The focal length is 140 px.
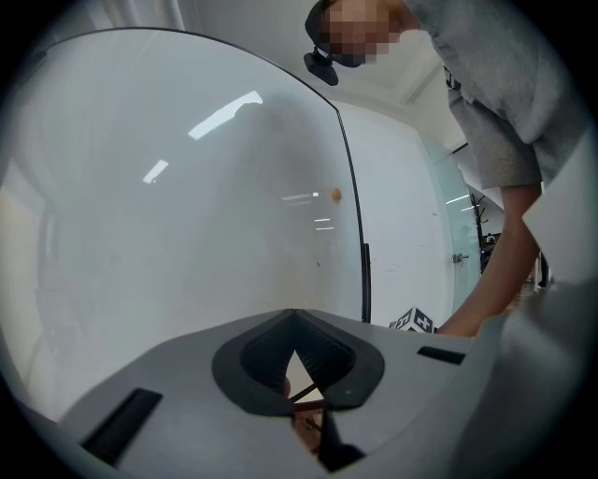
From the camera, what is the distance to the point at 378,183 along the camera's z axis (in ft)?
2.906

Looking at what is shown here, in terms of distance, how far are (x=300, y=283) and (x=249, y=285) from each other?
0.342 ft

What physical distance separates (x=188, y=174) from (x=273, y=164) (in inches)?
6.07

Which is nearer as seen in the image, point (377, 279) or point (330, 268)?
point (330, 268)

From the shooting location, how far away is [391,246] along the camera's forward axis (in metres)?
0.848

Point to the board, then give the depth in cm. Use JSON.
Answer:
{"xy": [186, 233], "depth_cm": 16.0}

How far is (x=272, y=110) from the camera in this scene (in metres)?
0.263

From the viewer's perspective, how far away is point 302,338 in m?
0.093

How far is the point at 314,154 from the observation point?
0.342 meters

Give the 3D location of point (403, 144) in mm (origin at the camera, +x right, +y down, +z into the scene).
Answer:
(986, -906, 995)

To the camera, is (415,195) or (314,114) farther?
(415,195)

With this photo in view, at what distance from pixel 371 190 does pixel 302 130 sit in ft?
2.401

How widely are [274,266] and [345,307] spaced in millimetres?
269

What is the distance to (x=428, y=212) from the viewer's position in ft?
3.116

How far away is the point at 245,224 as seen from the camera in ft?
0.702

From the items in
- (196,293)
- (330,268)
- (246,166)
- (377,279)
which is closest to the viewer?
(196,293)

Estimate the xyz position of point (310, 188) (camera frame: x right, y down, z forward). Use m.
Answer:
(0.029, -0.122, 0.318)

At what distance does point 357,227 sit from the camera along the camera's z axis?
1.494ft
